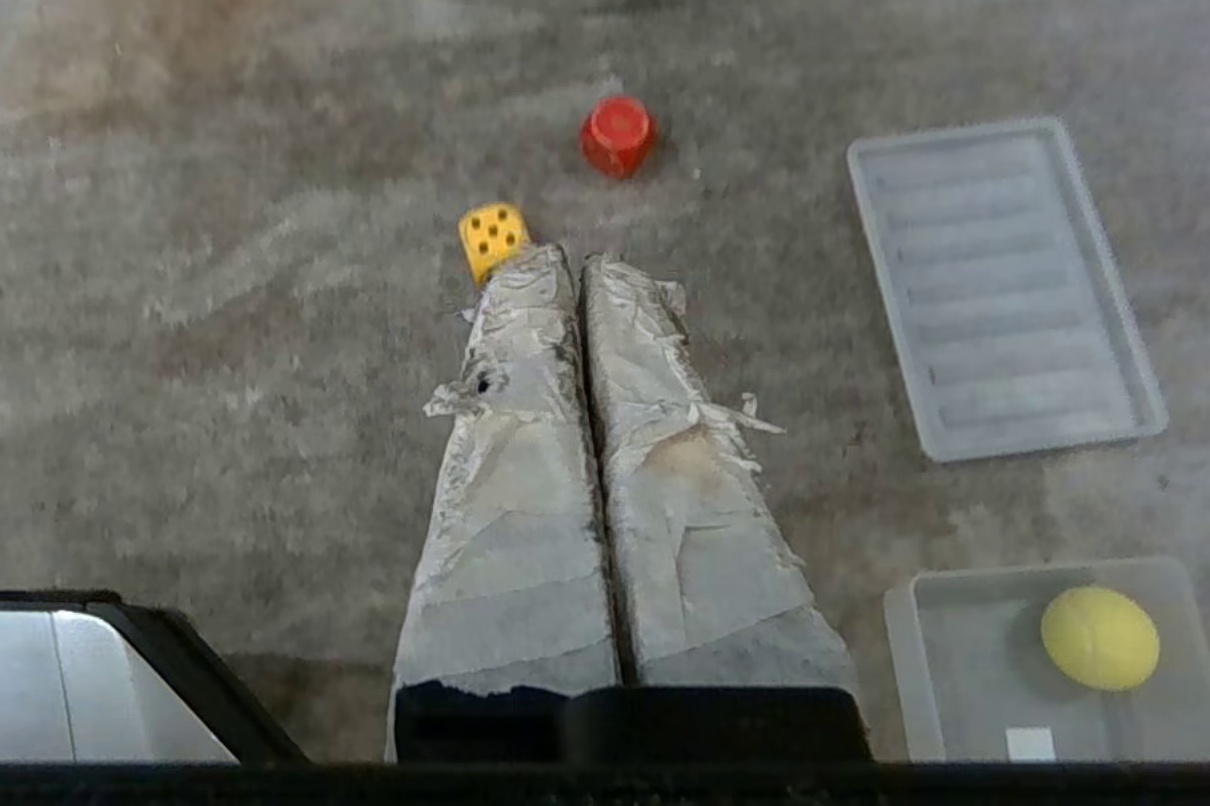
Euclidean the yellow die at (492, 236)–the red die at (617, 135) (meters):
0.133
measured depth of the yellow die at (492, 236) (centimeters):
66.8
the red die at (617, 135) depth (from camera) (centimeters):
68.9
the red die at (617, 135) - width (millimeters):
58
